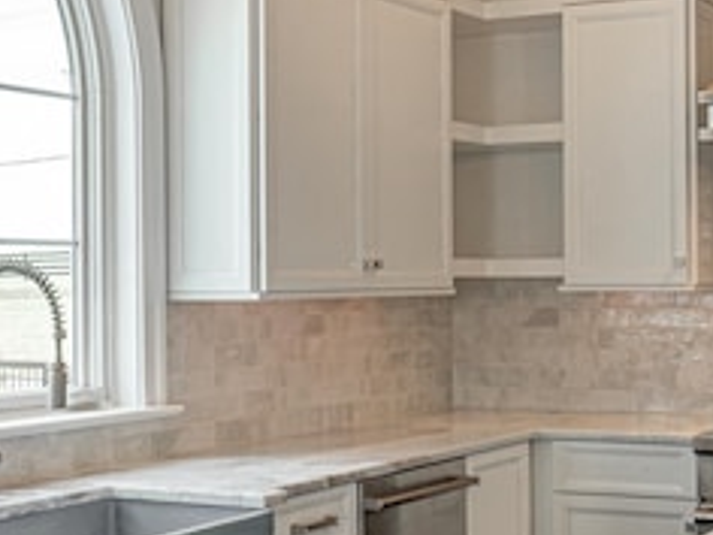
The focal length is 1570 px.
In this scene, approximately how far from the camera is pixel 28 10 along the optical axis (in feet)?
13.3

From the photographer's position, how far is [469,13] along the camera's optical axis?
17.2ft

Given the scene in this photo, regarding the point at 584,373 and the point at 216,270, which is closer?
the point at 216,270

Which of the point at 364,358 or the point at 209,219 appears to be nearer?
the point at 209,219

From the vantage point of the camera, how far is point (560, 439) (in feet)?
15.8

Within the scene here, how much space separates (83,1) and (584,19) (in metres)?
1.76

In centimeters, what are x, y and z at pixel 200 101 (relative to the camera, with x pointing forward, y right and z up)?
(426, -41, 45)

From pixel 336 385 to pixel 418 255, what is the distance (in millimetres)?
517

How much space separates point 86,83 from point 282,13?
1.81 feet

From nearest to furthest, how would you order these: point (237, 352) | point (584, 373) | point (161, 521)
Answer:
point (161, 521) < point (237, 352) < point (584, 373)

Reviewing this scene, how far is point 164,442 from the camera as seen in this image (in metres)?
4.26

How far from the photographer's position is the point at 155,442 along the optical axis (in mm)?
4223

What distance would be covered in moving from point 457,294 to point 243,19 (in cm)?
186

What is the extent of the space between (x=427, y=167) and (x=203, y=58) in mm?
968

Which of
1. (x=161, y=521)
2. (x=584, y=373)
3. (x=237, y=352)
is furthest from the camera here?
(x=584, y=373)

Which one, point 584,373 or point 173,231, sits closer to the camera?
point 173,231

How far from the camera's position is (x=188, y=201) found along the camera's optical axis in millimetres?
4274

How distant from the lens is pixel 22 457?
12.4 feet

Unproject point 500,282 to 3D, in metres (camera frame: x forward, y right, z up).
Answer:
(5.63, 0.52, -0.05)

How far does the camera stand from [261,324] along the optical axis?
15.4ft

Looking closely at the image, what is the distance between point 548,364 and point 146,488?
2.21m

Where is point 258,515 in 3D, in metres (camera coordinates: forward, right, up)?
(3.48, -0.21, -0.55)

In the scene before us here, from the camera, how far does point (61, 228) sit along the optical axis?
4.14 meters
